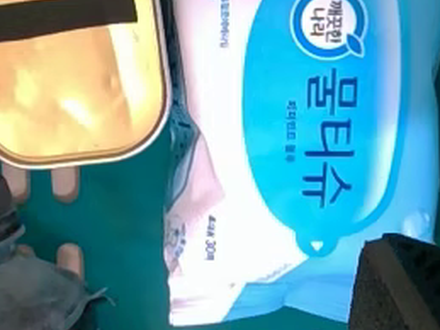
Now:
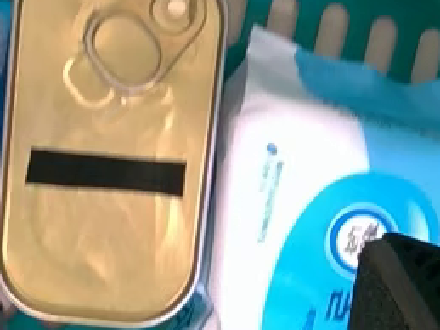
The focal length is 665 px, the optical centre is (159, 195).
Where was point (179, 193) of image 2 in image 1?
[132, 18]
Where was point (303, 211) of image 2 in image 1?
[260, 5]
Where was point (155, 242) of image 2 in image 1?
[121, 72]
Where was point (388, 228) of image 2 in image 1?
[353, 2]
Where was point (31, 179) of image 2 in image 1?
out of view
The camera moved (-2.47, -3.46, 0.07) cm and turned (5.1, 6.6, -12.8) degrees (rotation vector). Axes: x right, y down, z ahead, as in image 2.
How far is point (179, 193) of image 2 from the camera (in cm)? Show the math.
In image 1: (132, 18)
Lens distortion: small
Corrected for the turn = (132, 18) rotated by (-5.1, -6.6, 12.8) degrees = (90, 69)
Disparity in y = 69 - 193 = -124 px
Pixels from centre = 69 - 195 = -126 px
Depth = (focal length * move down - pixels from centre * move ahead) / disparity = (665 * (-3.46) - (-126) * 0.07) / (-124) = (-2300.9 - (-8.82)) / (-124) = -2292.08 / (-124) = 18.5 cm
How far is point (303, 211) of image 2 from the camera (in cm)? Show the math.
In image 1: (260, 5)
Lens distortion: small
Corrected for the turn = (260, 5) rotated by (-5.1, -6.6, 12.8) degrees = (214, 87)
Disparity in y = 87 - 211 = -124 px
Pixels from centre = 87 - 195 = -108 px
Depth = (focal length * move down - pixels from centre * move ahead) / disparity = (665 * (-3.46) - (-108) * 0.07) / (-124) = (-2300.9 - (-7.56)) / (-124) = -2293.34 / (-124) = 18.5 cm
